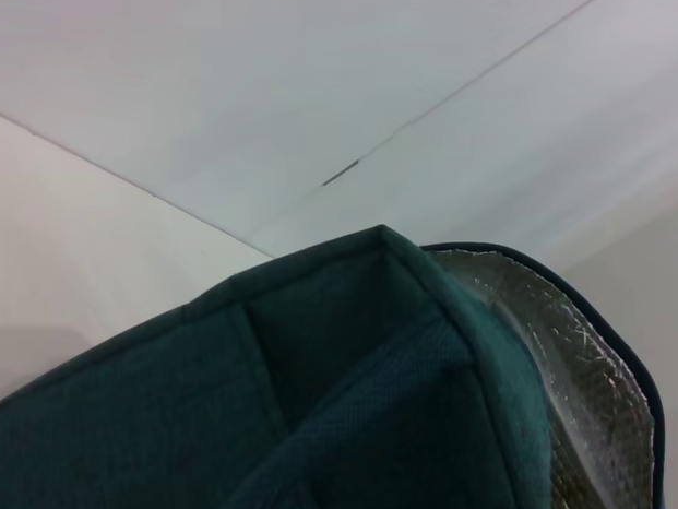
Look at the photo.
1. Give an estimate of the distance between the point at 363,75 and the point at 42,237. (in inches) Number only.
11.2
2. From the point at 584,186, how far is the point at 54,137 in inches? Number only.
35.5
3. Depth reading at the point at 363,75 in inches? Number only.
21.3
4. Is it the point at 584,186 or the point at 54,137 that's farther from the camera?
point at 584,186
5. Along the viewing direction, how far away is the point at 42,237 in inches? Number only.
14.6
